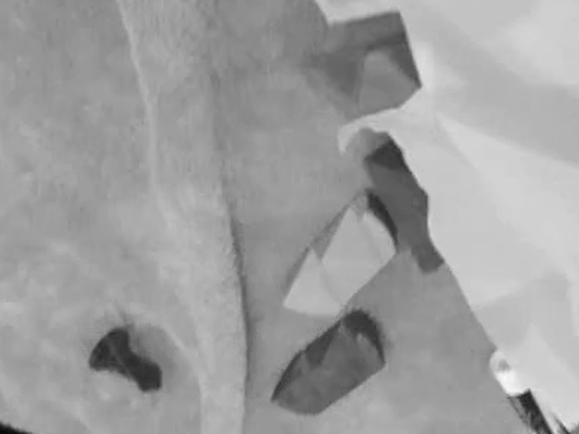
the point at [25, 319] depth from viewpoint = 0.605m
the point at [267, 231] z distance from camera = 0.513m
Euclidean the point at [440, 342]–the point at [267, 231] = 0.101m
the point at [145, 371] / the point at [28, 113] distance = 0.153m
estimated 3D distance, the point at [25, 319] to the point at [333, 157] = 0.217m
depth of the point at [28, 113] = 0.515m
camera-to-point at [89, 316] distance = 0.588m
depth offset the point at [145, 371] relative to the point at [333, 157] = 0.114m
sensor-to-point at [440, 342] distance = 0.528m
